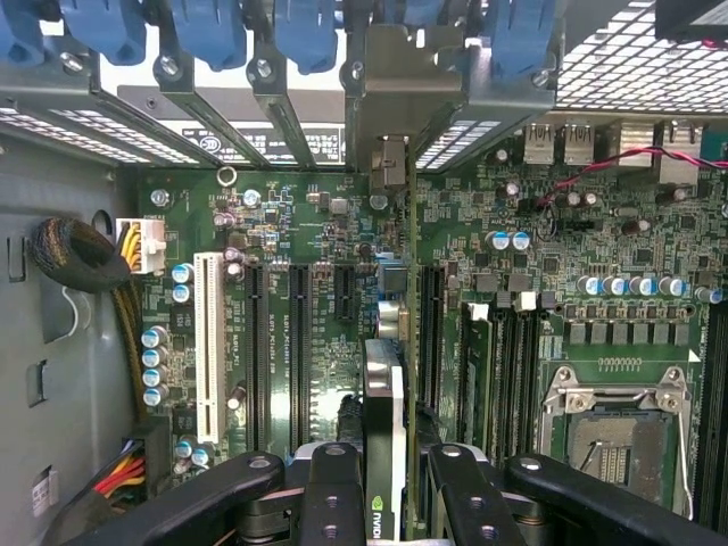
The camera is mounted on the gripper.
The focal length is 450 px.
[request] Q: distance between the processor socket near (619, 437) and the green motherboard near (342, 228)?
1) 86mm 2) 172mm
[reply] 2
[request] The gpu near (385, 420) and the point at (505, 74): distance?
1) 99mm 2) 170mm
[reply] 1
[request] Does the camera see the point at (175, 52) at a greater distance than the gpu near (385, 420)?
1) No 2) Yes
[reply] 1
[request] what is distance between the point at (344, 30) and the point at (407, 58)
A rough figure will do.
[reply] 15mm.
[request] please estimate depth for the green motherboard near (342, 228)
1) 116mm 2) 377mm 3) 209mm 4) 680mm
[reply] 3
